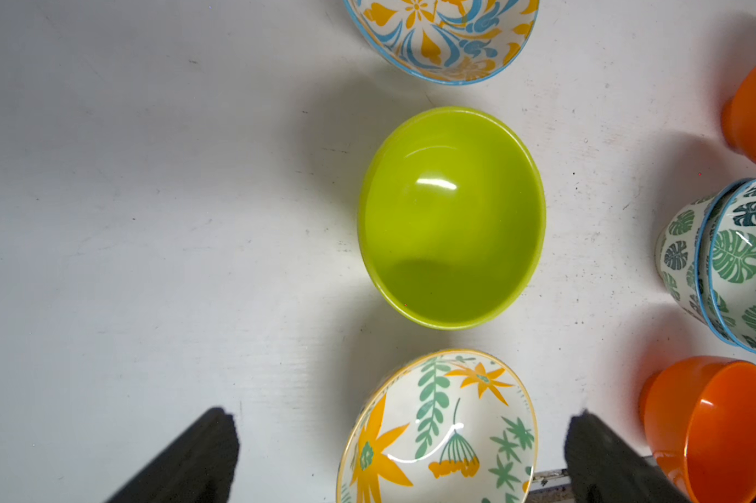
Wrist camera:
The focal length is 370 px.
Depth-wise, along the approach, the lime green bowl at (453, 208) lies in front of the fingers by 6 in.
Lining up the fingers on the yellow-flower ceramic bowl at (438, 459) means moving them 1 in right and 6 in down.
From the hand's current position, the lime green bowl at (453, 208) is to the right.
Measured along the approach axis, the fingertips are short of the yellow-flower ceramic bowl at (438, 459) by 4 in.
